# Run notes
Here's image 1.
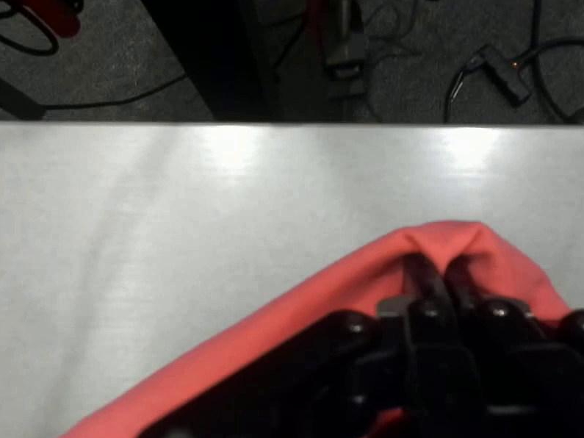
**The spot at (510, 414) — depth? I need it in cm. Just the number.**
9.3

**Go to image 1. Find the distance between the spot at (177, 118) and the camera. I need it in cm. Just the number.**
116.7

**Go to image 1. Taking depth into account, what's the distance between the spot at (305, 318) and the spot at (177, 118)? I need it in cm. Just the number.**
106.0

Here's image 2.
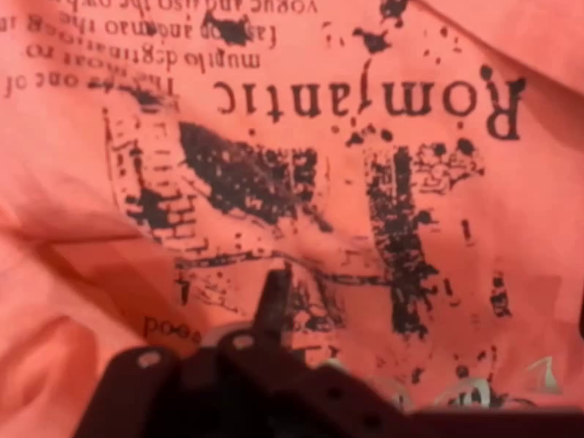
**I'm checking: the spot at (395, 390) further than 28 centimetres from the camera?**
no

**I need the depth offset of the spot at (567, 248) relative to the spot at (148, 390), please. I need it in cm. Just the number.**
7.0

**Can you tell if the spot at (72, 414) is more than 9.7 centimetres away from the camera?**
yes

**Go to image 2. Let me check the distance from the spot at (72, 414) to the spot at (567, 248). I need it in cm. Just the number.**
17.6

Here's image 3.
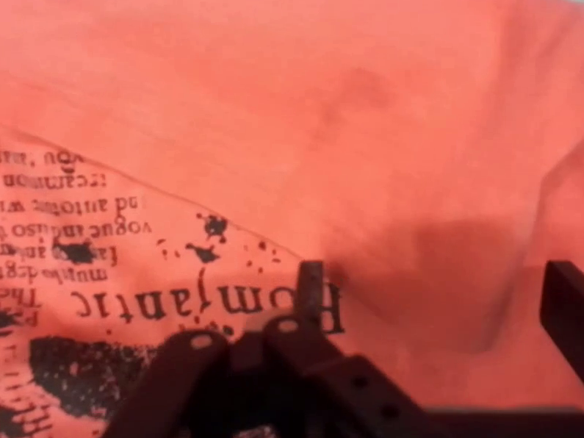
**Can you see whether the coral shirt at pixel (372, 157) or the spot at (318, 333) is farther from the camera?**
coral shirt at pixel (372, 157)

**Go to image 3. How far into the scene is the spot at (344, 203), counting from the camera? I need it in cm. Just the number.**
17.8

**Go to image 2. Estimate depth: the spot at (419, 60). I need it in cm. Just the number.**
16.7

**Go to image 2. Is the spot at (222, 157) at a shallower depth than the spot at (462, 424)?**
no

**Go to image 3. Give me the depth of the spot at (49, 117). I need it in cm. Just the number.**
19.6

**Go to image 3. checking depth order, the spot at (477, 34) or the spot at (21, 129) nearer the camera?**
spot at (477, 34)

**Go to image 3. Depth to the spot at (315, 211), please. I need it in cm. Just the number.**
18.0

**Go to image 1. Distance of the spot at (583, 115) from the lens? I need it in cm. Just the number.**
108.2

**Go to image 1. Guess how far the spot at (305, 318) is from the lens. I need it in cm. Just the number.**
16.5

